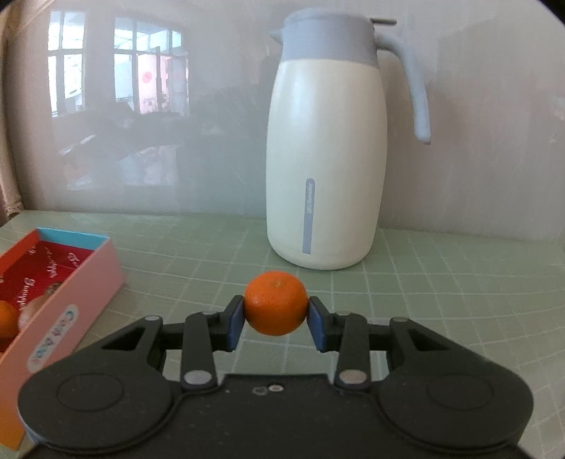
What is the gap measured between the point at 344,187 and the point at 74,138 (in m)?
0.530

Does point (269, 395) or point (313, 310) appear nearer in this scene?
point (269, 395)

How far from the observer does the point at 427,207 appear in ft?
1.157

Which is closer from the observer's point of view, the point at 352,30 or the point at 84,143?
the point at 352,30

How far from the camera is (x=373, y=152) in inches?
8.96

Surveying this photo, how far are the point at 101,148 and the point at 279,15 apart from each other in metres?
0.384

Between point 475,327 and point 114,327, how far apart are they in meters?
0.351

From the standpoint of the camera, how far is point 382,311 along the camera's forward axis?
22.9 cm

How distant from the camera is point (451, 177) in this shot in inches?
12.66

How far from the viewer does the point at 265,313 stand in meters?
0.114

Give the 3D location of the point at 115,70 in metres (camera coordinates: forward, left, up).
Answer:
(0.319, 0.278, 0.294)

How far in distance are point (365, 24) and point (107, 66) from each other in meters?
0.420

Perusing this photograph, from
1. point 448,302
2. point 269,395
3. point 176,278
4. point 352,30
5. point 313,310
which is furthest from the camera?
point 176,278

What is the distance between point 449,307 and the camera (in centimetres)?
22.3

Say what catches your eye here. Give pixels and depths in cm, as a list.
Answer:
- table [441,282]: 25.7 cm
- box [71,282]: 17.6 cm

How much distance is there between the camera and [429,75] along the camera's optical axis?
0.259m

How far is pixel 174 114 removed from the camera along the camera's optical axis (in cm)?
35.1

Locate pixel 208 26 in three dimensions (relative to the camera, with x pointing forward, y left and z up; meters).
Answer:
(0.275, 0.098, 0.306)
